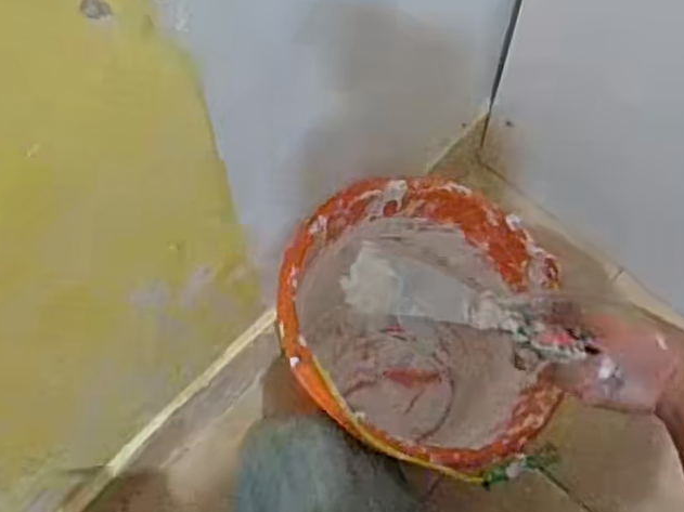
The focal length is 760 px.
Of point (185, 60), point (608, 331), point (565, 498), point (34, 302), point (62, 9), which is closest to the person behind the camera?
point (62, 9)

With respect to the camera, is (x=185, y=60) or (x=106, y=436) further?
(x=106, y=436)

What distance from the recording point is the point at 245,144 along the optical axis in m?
0.615

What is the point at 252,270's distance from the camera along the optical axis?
2.239ft

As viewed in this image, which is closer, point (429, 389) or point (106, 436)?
point (106, 436)

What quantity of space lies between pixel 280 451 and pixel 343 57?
318 millimetres

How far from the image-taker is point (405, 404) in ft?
2.807

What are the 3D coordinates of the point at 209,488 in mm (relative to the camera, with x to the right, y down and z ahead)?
(-148, 260, 854)

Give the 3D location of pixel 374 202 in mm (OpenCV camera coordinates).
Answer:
(32, -52, 752)

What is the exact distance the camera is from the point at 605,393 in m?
0.563

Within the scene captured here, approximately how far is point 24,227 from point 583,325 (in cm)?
38.9

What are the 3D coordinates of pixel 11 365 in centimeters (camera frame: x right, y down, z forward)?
(-22.3, 7.4, 51.6)

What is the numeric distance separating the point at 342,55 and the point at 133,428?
39.6 cm

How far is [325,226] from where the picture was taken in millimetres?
713

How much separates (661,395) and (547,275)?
0.216 metres

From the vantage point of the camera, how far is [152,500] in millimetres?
836

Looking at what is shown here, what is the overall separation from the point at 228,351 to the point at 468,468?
27.4cm

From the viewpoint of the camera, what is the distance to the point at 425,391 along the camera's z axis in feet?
2.820

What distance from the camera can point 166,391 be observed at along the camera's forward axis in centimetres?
73.1

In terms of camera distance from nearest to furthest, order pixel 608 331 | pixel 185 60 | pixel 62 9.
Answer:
pixel 62 9 → pixel 185 60 → pixel 608 331

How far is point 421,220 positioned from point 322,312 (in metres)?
0.154

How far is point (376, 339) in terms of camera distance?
0.864 m

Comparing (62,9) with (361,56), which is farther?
(361,56)
